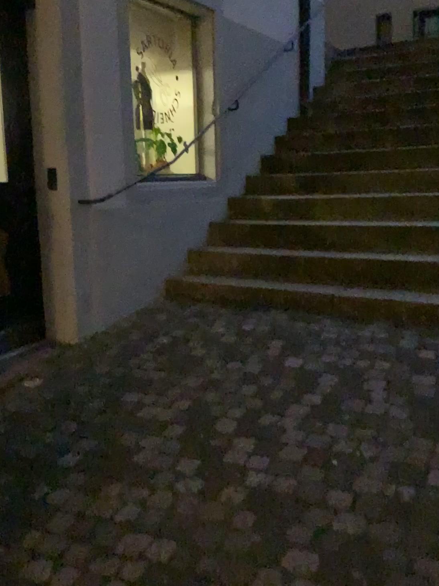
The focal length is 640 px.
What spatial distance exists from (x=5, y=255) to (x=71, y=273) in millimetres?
361

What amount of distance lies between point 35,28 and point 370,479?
2.80 metres

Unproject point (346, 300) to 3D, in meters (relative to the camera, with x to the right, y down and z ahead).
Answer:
(0.76, 0.05, 3.81)

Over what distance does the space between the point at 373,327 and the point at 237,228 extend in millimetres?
1736

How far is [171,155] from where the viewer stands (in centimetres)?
474

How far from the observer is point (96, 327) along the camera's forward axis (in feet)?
12.6

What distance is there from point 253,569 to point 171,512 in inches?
15.5

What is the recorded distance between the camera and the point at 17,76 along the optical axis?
343 centimetres

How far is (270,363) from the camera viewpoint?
3.19 metres

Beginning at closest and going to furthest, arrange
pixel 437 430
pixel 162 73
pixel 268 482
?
pixel 268 482 < pixel 437 430 < pixel 162 73

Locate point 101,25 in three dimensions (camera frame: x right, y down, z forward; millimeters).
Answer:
(-675, -1533, 3621)

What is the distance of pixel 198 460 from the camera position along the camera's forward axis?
242 cm

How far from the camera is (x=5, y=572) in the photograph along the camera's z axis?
77.3 inches

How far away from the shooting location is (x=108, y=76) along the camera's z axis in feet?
12.1

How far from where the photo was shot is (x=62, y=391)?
123 inches

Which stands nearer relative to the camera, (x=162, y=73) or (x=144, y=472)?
(x=144, y=472)

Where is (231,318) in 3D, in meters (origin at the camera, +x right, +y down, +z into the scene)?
(0.07, 0.15, 3.87)

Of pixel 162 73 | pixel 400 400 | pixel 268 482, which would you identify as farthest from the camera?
pixel 162 73

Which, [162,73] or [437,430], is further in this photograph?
[162,73]

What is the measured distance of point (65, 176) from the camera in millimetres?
3479

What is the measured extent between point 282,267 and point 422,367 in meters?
1.53

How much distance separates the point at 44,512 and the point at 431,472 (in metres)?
1.31

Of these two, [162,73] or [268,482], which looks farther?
[162,73]
